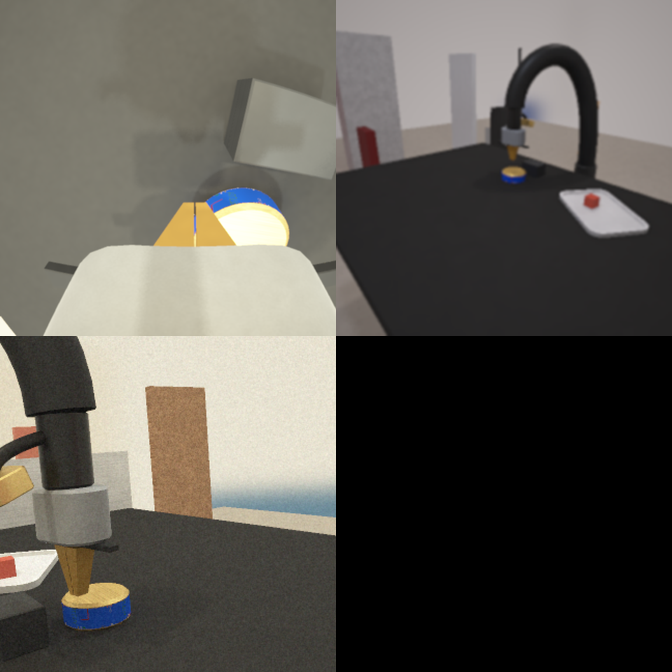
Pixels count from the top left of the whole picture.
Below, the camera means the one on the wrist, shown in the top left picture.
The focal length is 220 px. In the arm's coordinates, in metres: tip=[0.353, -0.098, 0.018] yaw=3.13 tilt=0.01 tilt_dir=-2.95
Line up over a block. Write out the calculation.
Block: pixel (285, 130)
Where the gripper would land: (194, 176)
Error right in the image: about 0.055 m
Error up in the image: about 0.051 m
Image right, in the arm's axes = (cos(yaw), sin(yaw)) = (cos(3.13), sin(3.13)) = (-1.000, 0.012)
Image up, in the arm's axes = (-sin(yaw), cos(yaw)) = (-0.012, -1.000)
Move = error right * image right + error up * image up = 0.055 * (-1.000, 0.012) + 0.051 * (-0.012, -1.000) = (-0.056, -0.050) m
New position = tip + move = (0.353, -0.098) + (-0.056, -0.050) = (0.297, -0.148) m
Length of the move = sqrt((-0.056)^2 + (-0.050)^2) = 0.075 m
Lined up already (within 0.02 m)? 0.075 >= 0.02, so no
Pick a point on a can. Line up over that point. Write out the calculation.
Can: pixel (248, 217)
Where the gripper would land: (194, 176)
Error right in the image: about 0.041 m
Error up in the image: about -0.020 m
Image right, in the arm's axes = (cos(yaw), sin(yaw)) = (cos(3.13), sin(3.13)) = (-1.000, 0.012)
Image up, in the arm's axes = (-sin(yaw), cos(yaw)) = (-0.012, -1.000)
Move = error right * image right + error up * image up = 0.041 * (-1.000, 0.012) + (-0.020) * (-0.012, -1.000) = (-0.041, 0.020) m
New position = tip + move = (0.353, -0.098) + (-0.041, 0.020) = (0.312, -0.078) m
Length of the move = sqrt((-0.041)^2 + 0.020^2) = 0.046 m
Lined up already (within 0.02 m)? 0.046 >= 0.02, so no
